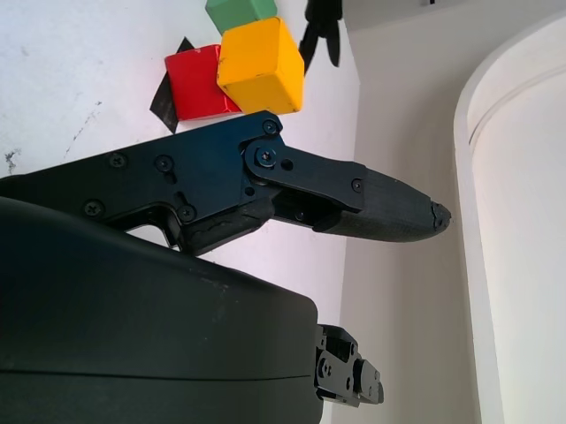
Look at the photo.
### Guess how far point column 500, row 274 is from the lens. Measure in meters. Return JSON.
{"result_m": 0.751}

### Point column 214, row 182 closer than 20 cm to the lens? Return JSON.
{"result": true}

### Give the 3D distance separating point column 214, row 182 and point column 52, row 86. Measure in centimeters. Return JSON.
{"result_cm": 16.3}

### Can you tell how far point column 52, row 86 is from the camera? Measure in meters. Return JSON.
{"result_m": 0.187}

